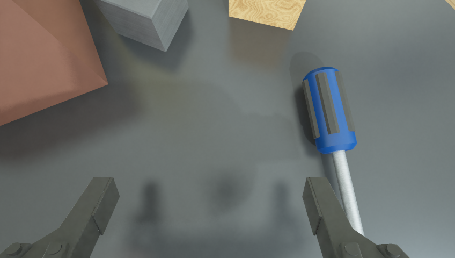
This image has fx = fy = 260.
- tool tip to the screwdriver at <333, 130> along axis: 3.4 cm
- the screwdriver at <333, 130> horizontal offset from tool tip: right by 7.1 cm
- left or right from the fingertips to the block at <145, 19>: left
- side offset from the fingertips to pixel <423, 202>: right by 13.5 cm
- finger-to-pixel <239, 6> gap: 12.7 cm
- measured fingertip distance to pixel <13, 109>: 13.9 cm
